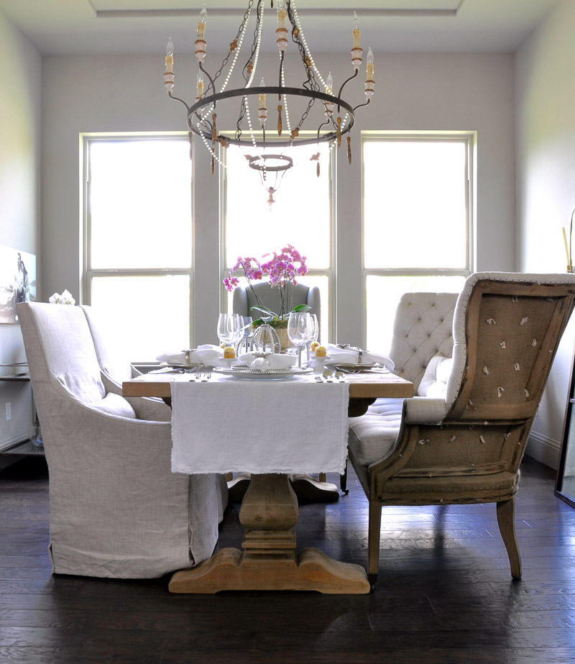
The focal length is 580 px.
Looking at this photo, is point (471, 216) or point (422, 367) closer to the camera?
point (422, 367)

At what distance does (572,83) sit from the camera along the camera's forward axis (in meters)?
3.52

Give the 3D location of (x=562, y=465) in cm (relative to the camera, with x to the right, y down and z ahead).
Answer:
(149, 72, 311)

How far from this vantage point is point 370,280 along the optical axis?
4566 millimetres

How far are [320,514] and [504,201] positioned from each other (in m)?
2.95

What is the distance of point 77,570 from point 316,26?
3.73 m

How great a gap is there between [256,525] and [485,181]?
350 centimetres

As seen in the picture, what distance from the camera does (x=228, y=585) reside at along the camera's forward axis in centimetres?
194

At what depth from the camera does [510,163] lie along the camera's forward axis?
445cm

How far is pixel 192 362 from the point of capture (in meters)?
2.23

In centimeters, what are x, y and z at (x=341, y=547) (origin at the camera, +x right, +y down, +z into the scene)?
(22, 87, 232)

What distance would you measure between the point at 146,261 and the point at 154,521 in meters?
2.95

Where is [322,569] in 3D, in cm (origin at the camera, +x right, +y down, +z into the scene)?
(12, 80, 195)

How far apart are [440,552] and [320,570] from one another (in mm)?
614

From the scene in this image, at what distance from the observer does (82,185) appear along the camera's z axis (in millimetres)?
4547

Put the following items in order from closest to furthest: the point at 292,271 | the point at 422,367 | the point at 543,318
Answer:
the point at 543,318, the point at 292,271, the point at 422,367

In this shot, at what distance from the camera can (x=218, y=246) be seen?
4461 mm

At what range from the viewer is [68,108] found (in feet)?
14.6

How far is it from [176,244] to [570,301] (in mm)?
3300

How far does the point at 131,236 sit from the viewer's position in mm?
4609

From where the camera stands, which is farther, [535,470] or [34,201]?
[34,201]

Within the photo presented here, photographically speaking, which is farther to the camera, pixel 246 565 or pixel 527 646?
pixel 246 565

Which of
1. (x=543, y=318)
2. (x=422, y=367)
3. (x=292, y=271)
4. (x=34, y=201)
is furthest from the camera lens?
(x=34, y=201)
